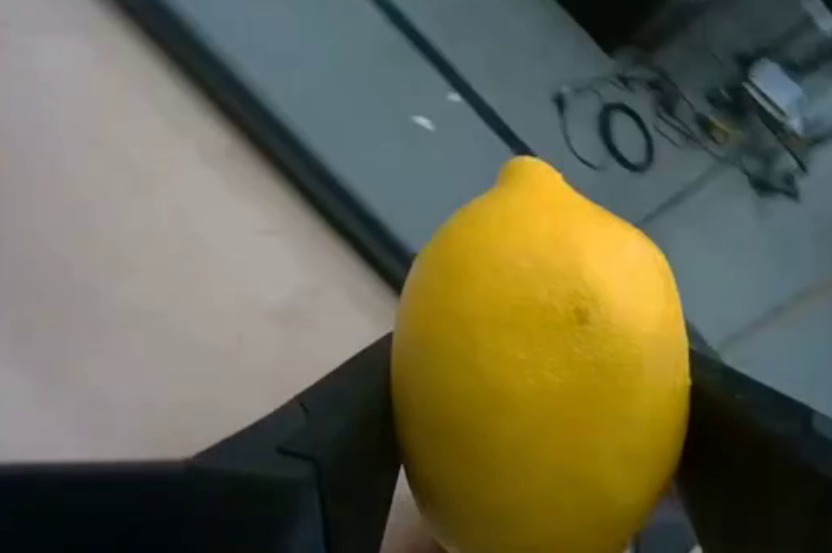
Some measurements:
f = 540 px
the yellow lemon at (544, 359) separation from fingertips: 1.5in
